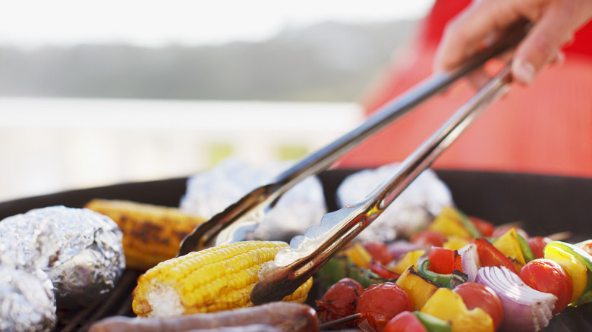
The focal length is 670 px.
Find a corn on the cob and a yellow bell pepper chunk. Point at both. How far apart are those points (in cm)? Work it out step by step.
Corn on the cob: at (208, 280), depth ≈ 42.0 cm
Yellow bell pepper chunk: at (569, 267), depth ≈ 45.7 cm
Gap in the image plane ≈ 24.1 cm
Depth gap = 45.7 - 42.0 = 3.7 cm
Distance = sqrt(gap in the image plane^2 + depth gap^2) = sqrt(24.1^2 + 3.7^2) = 24.4 cm
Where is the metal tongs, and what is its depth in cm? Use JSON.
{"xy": [336, 148], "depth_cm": 54.7}
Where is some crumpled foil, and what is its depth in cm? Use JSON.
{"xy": [246, 180], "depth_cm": 69.5}
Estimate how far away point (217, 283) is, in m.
0.423
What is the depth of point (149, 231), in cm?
59.2
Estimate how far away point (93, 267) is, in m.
0.479
